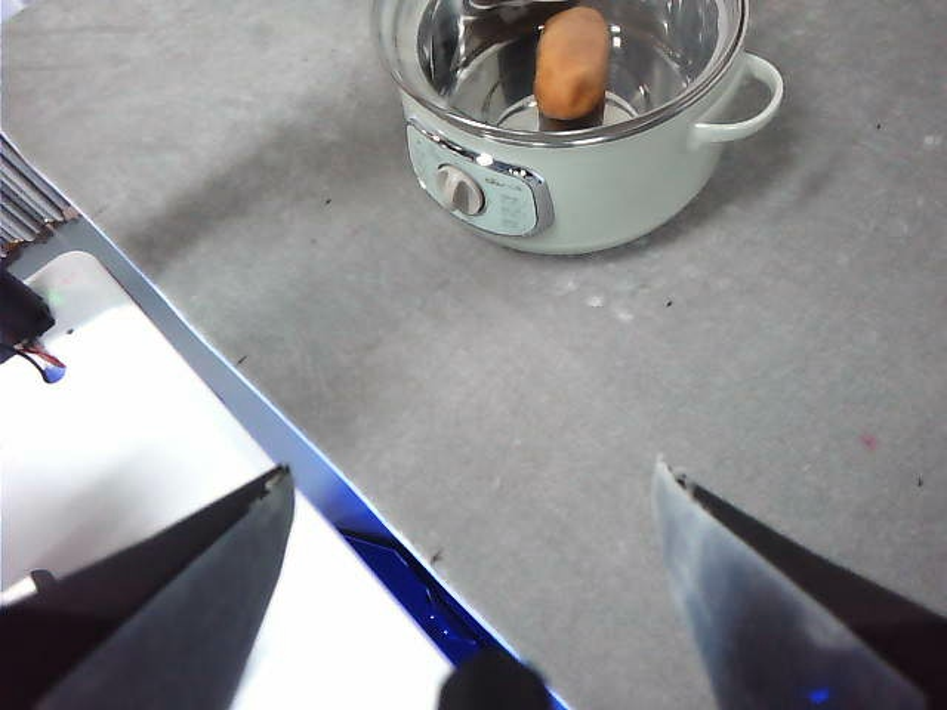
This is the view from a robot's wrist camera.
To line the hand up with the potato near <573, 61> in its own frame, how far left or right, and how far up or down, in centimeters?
right: 6.3, up: 9.3
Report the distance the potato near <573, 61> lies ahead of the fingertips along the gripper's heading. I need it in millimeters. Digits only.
400
